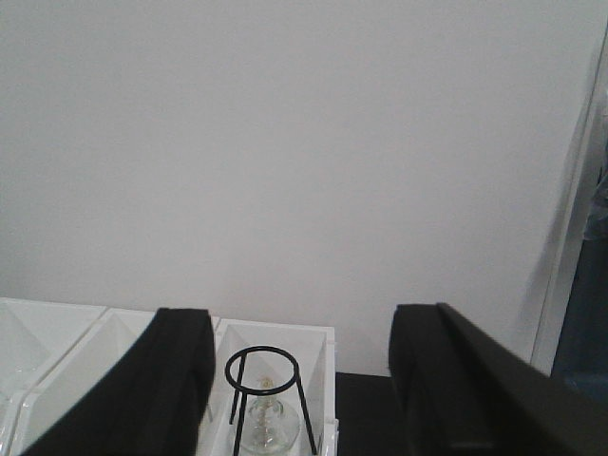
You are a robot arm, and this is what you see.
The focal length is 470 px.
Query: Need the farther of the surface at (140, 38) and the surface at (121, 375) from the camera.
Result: surface at (140, 38)
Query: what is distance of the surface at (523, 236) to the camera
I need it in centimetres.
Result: 64.4
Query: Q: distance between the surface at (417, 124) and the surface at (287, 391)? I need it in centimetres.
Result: 37.8
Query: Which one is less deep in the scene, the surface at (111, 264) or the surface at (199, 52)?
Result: surface at (199, 52)
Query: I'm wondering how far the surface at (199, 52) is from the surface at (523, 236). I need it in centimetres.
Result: 50.2
